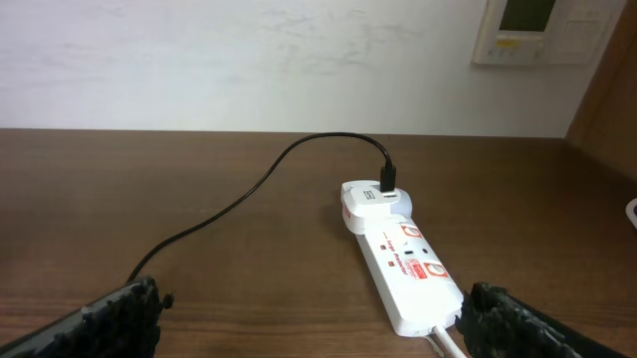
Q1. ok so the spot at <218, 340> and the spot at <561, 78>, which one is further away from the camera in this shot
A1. spot at <561, 78>

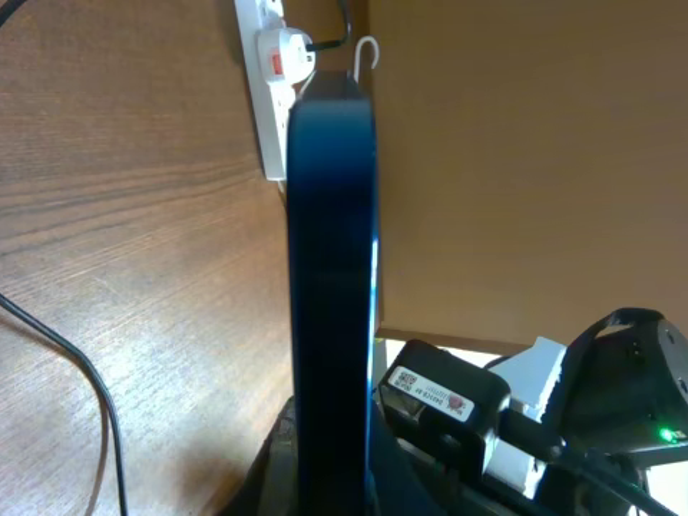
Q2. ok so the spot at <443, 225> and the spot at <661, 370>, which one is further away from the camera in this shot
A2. spot at <443, 225>

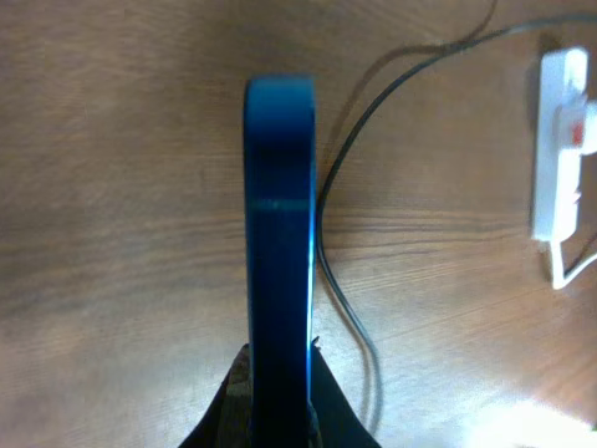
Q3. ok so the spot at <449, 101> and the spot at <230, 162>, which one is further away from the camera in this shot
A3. spot at <449, 101>

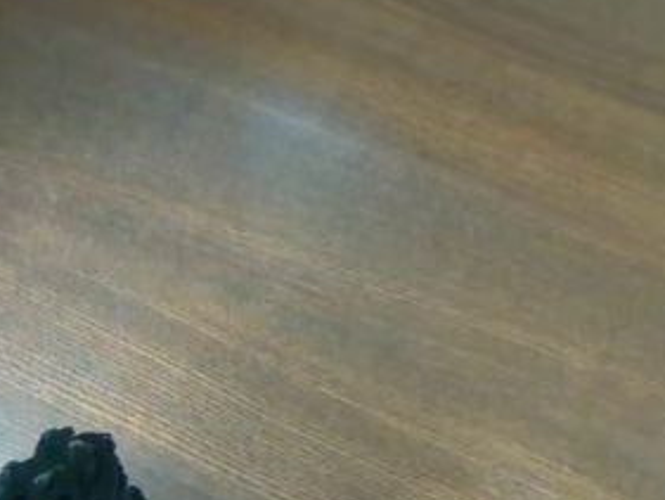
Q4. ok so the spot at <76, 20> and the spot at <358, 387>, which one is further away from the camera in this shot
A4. spot at <76, 20>

